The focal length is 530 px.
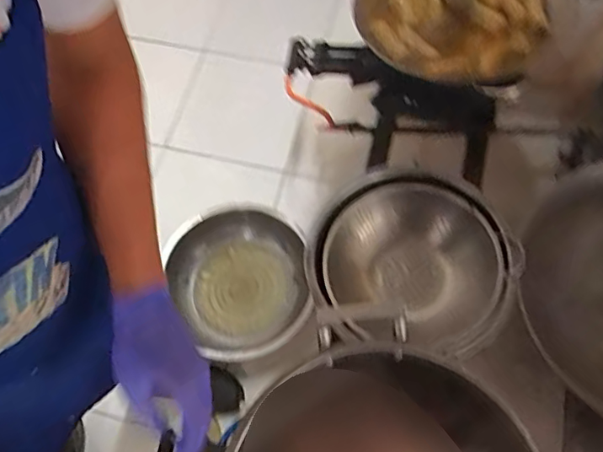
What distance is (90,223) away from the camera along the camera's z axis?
50.4cm

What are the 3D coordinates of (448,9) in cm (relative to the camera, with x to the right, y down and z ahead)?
(31.1, -45.7, 112.0)

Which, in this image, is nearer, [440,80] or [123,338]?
[123,338]

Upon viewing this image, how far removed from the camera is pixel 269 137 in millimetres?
1575

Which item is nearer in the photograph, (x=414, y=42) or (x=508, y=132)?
(x=414, y=42)

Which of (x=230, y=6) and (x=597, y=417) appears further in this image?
(x=230, y=6)

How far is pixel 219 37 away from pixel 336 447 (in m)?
1.337

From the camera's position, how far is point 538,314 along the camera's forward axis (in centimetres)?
146.6

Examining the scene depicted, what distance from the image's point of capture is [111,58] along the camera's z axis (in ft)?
1.594

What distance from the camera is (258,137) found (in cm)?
157.3

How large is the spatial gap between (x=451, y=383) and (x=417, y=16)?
2.562ft

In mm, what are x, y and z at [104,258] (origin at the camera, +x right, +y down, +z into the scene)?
(-192, 32, 517)

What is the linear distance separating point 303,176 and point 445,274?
602mm

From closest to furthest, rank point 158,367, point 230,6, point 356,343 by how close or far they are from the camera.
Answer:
point 158,367 → point 356,343 → point 230,6

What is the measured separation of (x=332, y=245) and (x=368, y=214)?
0.103m

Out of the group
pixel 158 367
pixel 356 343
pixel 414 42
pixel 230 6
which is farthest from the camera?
pixel 230 6

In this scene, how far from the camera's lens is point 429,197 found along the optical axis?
1108mm

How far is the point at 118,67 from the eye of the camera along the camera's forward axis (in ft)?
1.606

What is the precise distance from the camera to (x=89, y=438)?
4.152 ft

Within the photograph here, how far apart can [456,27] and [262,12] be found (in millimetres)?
829

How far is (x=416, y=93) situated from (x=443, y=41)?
0.117 m

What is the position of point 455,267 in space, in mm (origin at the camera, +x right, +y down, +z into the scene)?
(315, 86, 1087)

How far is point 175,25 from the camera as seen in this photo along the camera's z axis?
5.586 feet
